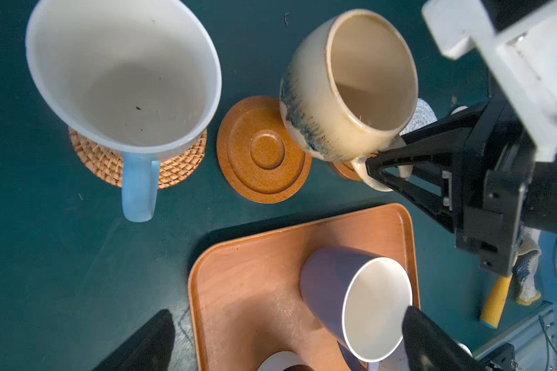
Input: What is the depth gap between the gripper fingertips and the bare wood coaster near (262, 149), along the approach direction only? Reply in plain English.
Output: Roughly 0.171 m ahead of the tips.
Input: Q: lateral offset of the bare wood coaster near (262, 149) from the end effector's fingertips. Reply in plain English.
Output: My estimate is 0.028 m left.
